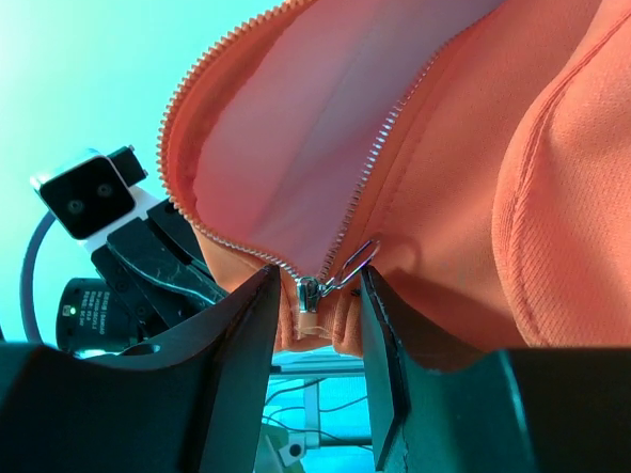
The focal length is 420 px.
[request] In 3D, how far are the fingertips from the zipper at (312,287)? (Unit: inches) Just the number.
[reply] 0.2
